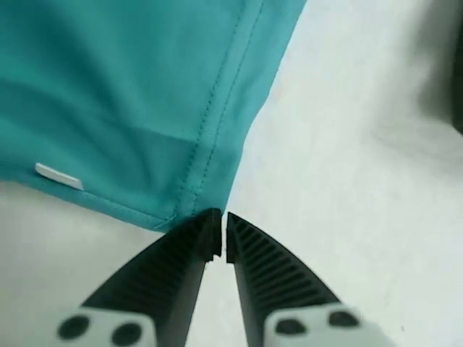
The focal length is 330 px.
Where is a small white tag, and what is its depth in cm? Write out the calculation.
Pixel: (58, 176)
Edges: (35, 167), (82, 186)
Apparent size = √((82 − 35)² + (186 − 167)²) = 51 px
True size ≈ 1.9 cm
Distance from the camera = focal length × true size / apparent size = 330 × 1.9 / 51 = 12.3 cm
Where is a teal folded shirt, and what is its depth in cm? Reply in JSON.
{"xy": [131, 87], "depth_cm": 12.6}
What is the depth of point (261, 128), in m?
0.144
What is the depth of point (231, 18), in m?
0.125
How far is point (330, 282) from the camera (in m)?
0.156
